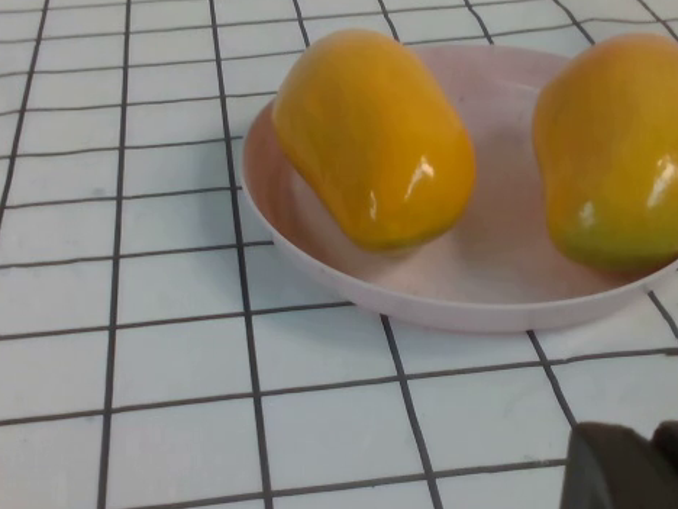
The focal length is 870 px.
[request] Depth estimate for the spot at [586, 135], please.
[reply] About 0.309 meters from the camera.
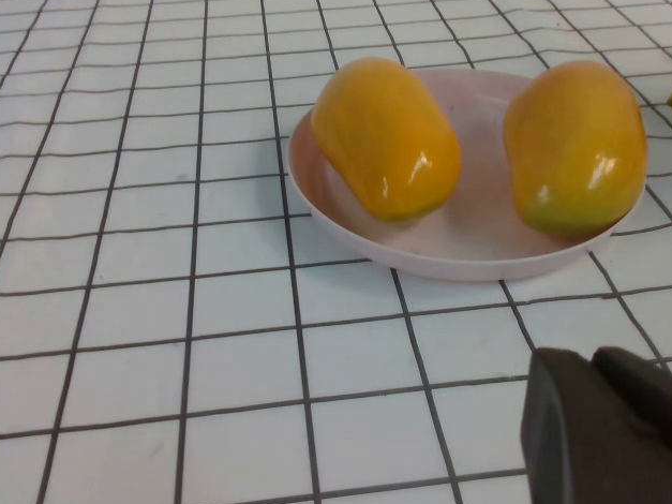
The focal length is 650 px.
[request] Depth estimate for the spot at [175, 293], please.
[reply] About 0.305 meters from the camera.
